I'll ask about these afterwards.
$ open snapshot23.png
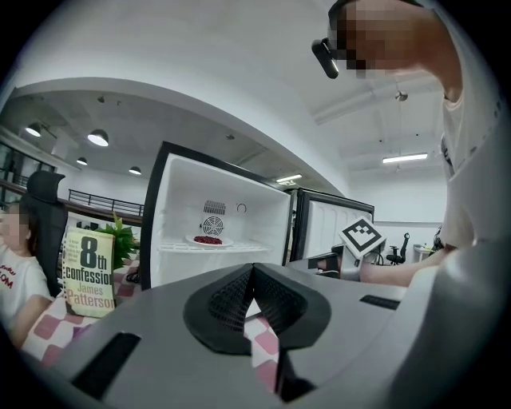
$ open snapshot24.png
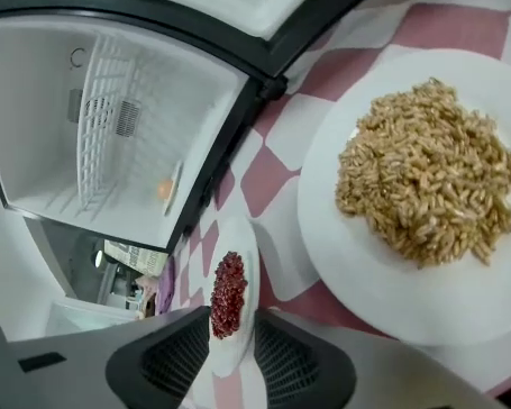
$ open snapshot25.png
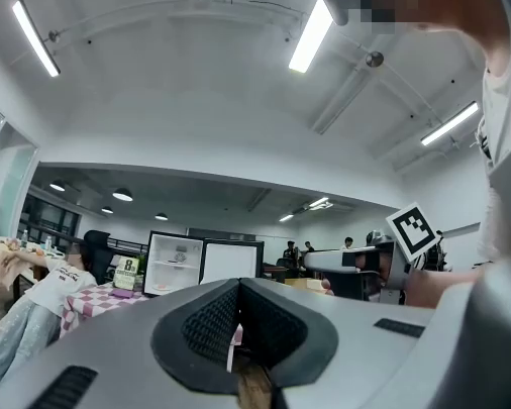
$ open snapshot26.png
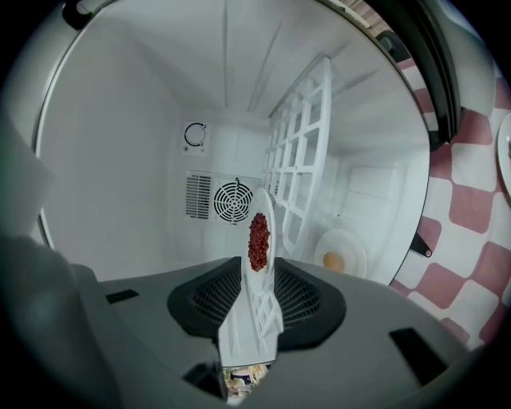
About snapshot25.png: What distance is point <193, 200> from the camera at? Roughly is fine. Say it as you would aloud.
Four hundred eighty-two centimetres.

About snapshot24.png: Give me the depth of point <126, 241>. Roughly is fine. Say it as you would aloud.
Thirty-one centimetres.

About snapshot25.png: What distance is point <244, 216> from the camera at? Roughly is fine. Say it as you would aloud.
Five hundred two centimetres.

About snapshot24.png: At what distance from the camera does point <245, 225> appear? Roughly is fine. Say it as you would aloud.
Fifteen centimetres.

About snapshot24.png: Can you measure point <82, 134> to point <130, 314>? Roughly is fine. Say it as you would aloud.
Three hundred forty-one centimetres.

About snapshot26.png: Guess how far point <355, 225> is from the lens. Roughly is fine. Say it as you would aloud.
Twenty-two centimetres.

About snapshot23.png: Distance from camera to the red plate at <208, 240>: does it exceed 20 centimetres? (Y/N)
Y.

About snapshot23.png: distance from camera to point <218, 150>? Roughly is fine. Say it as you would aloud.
Three hundred twenty-four centimetres.

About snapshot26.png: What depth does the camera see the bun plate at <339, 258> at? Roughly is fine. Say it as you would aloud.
Twenty-three centimetres.

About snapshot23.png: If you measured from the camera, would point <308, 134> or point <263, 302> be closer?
Point <263, 302>.

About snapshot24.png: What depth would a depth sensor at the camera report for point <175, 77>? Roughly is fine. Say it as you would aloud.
Thirty-two centimetres.

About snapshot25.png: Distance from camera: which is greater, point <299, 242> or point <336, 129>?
Point <299, 242>.

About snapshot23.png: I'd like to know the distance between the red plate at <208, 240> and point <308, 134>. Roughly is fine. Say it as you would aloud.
Two hundred fifty centimetres.

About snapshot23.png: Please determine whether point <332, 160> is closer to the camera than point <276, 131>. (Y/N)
N.

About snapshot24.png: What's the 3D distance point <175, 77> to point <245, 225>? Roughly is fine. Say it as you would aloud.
Thirty-nine centimetres.

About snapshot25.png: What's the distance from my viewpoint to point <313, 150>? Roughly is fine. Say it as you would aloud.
Two hundred fifty-nine centimetres.

